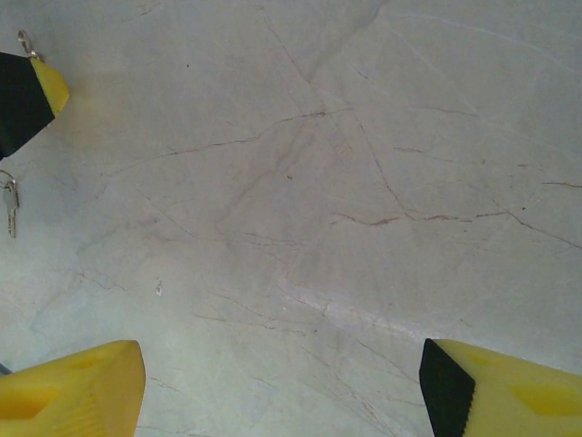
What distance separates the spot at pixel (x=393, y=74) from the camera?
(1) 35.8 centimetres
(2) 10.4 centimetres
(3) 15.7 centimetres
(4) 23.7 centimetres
3

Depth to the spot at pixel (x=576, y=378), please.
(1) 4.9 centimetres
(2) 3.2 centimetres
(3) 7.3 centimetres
3

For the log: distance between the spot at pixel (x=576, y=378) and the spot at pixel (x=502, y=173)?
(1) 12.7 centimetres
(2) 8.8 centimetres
2

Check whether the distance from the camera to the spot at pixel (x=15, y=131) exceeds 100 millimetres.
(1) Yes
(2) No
1

